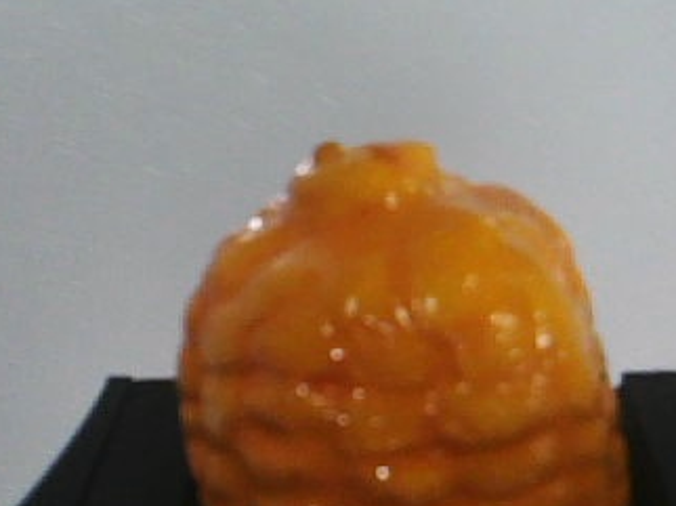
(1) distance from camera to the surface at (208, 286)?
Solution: 3.9 inches.
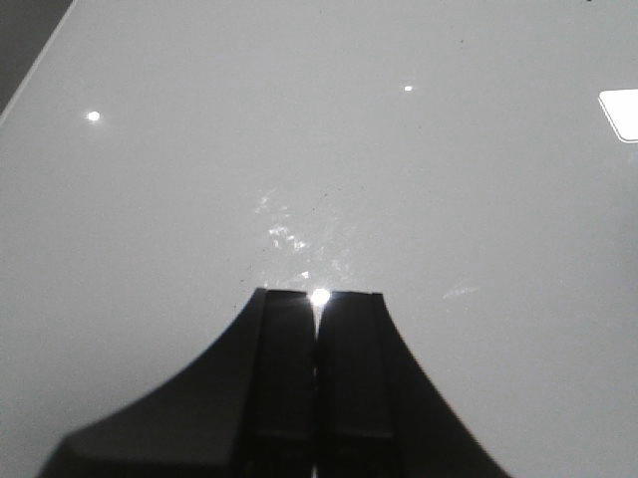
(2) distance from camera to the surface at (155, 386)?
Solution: 12.0 inches.
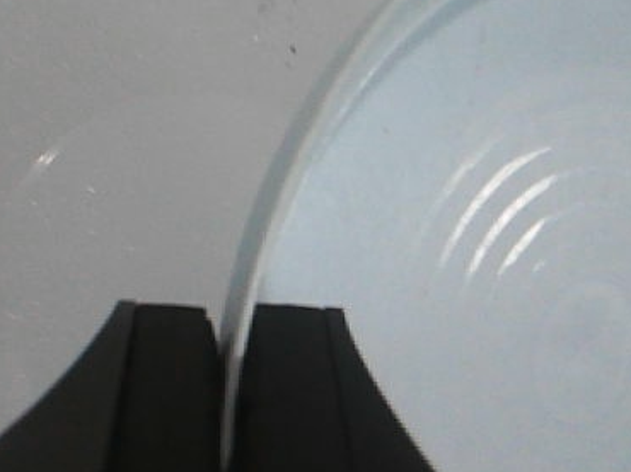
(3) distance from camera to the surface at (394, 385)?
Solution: 5.7 inches.
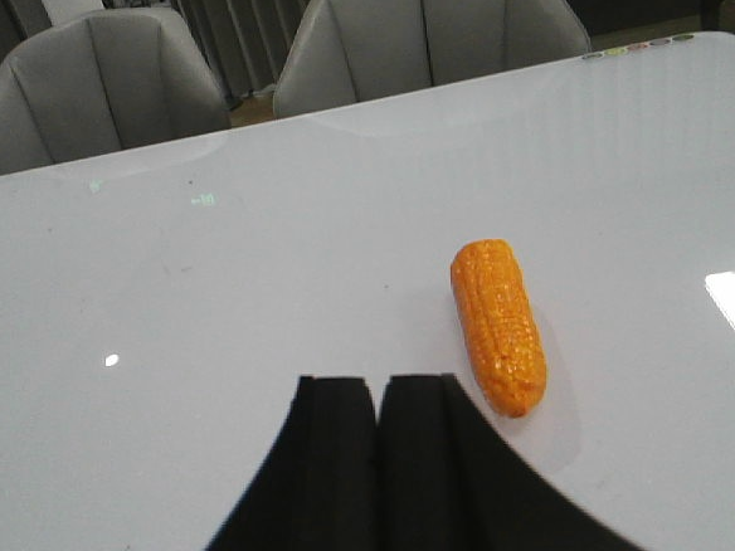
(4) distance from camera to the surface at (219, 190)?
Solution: 27.4 inches.
